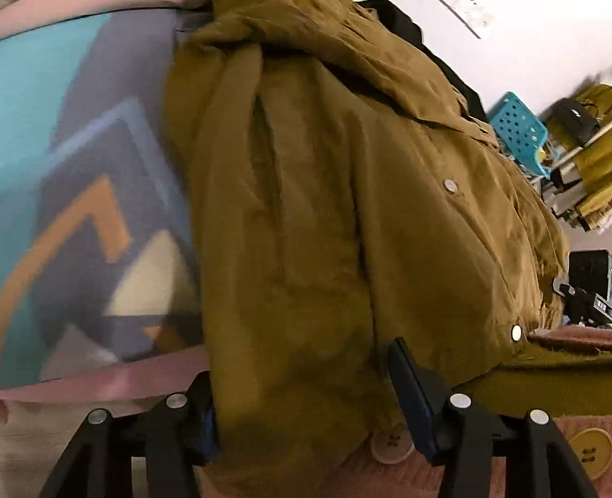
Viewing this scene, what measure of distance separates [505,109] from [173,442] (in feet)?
3.96

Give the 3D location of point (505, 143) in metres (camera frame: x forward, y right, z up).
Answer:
(0.827, 0.722, 0.409)

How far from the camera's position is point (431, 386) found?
0.08m

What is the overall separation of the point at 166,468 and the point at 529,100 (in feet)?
4.52

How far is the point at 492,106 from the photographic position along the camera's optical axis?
0.81m

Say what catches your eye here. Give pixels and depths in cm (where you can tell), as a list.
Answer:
- teal perforated chair (520,129): 76.0 cm
- black garment (410,22)
- olive jacket (317,185)

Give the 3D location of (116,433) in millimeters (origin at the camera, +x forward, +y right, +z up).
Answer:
(61, -60, -55)

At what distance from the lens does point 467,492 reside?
39 mm

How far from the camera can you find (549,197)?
1072mm

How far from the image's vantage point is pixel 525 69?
0.64 meters

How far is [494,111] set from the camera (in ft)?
2.78

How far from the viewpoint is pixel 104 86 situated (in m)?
0.12

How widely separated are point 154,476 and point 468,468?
7.7cm

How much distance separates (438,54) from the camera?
1.931ft
